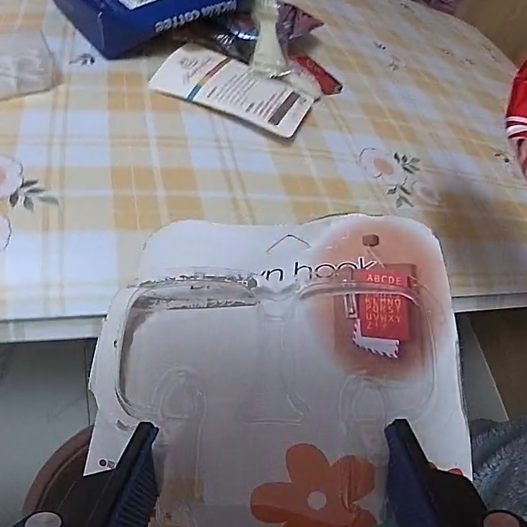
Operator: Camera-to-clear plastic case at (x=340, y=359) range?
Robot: 13.6 cm
